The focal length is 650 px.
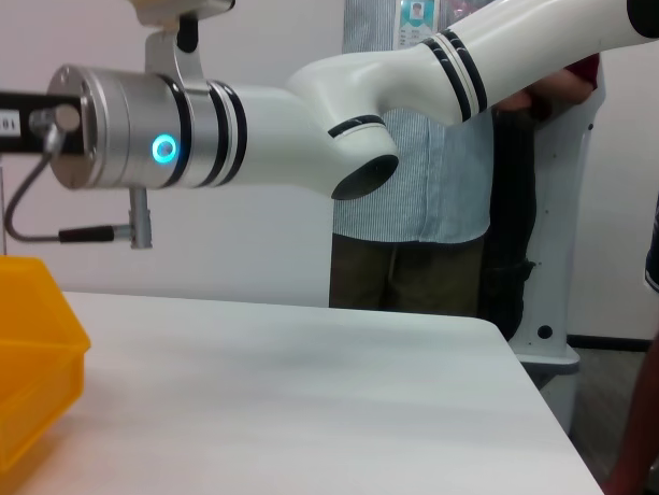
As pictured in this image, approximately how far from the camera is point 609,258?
9.686 ft

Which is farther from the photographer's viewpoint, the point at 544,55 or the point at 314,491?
the point at 544,55

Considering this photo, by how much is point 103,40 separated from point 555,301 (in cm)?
159.5

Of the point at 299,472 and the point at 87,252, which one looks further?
the point at 87,252

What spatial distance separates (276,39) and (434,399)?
442 mm

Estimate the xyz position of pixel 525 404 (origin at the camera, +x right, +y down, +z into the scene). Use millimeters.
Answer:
(165, 132, 558)

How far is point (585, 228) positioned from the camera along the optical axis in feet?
9.578

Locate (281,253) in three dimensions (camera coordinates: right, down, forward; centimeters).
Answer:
(-6.0, 0.7, 80.9)

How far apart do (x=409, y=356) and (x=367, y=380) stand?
77 mm

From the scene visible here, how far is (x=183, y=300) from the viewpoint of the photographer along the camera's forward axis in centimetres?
78.4

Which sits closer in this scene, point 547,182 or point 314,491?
point 314,491

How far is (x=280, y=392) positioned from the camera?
0.552 m

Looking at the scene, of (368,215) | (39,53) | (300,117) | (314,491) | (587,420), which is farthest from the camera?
(587,420)

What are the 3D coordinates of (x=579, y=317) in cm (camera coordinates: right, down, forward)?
(113.7, 32.1, 301.4)

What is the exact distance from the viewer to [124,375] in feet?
1.864

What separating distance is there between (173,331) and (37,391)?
281 millimetres

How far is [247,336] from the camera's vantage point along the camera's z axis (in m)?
0.678

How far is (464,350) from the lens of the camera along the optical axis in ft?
2.212

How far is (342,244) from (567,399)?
1.167m

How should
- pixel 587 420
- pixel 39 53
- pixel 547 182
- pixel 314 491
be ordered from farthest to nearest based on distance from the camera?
pixel 587 420, pixel 547 182, pixel 39 53, pixel 314 491

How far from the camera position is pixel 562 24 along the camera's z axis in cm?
56.0

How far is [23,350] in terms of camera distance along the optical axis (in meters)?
0.460

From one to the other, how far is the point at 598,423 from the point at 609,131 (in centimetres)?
124.5
